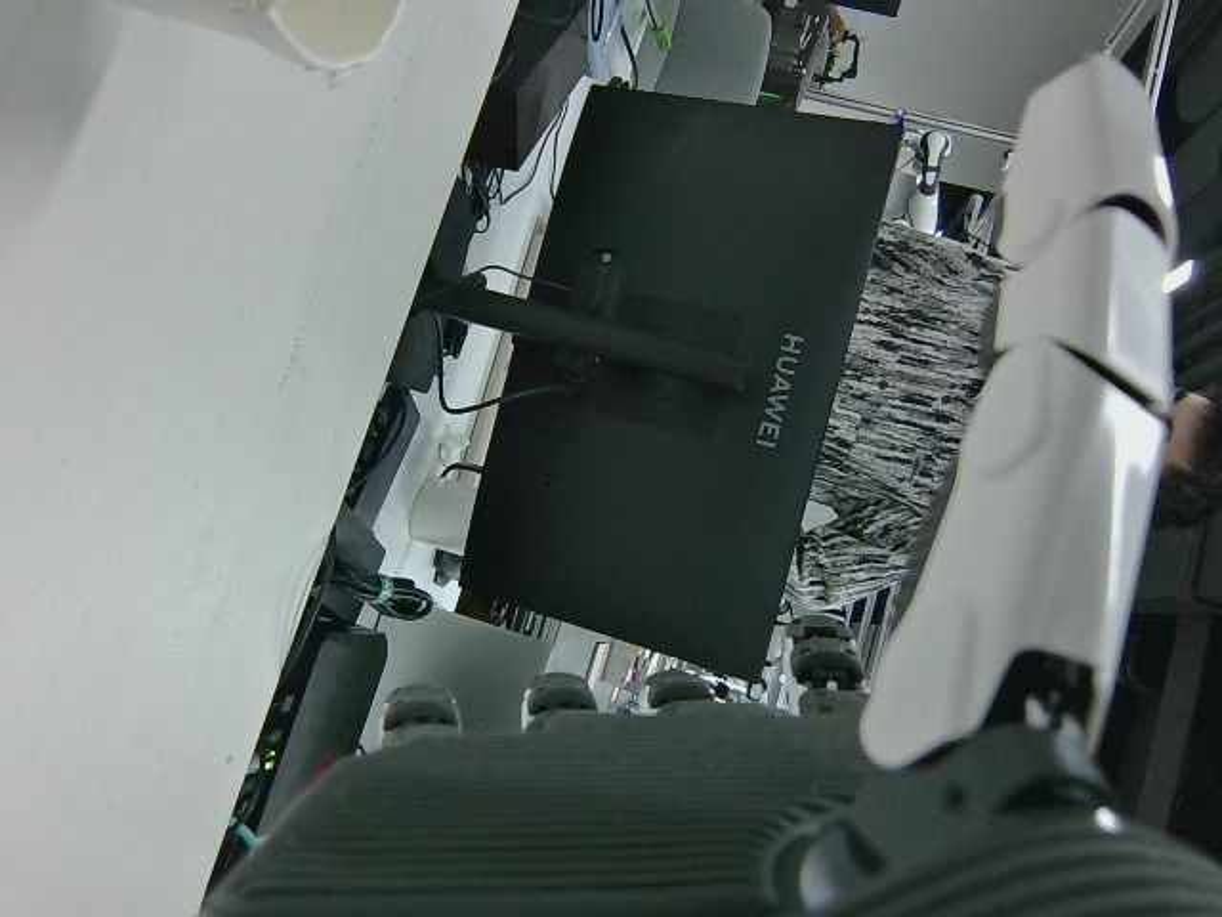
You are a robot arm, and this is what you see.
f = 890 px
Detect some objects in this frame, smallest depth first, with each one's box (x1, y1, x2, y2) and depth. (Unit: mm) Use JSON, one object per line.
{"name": "black cable", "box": [281, 527, 338, 682], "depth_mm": 637}
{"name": "black cable", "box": [334, 562, 433, 623], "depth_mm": 798}
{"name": "black Huawei monitor", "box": [462, 88, 899, 678], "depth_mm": 837}
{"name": "black cable", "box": [462, 160, 504, 233], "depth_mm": 914}

